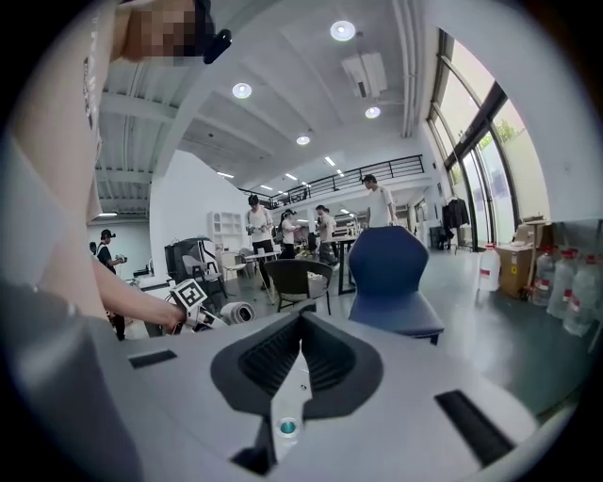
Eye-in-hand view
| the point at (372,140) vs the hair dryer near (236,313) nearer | The hair dryer near (236,313). |
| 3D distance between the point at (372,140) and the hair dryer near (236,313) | 7.5 m. |
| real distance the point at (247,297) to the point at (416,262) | 2.3 m. |
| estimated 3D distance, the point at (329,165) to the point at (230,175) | 6.1 m. |
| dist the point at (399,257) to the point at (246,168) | 9.4 m. |
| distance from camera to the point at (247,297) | 2.2 m. |
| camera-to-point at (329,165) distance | 7.3 m. |
